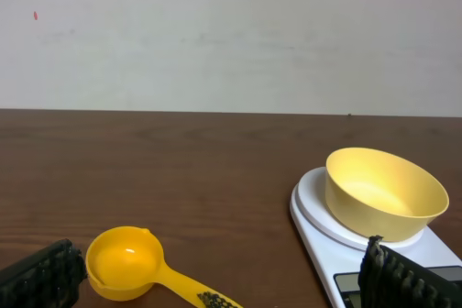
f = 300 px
fingertip distance (the white round-topped scale located at (306, 208)) ... 252 mm
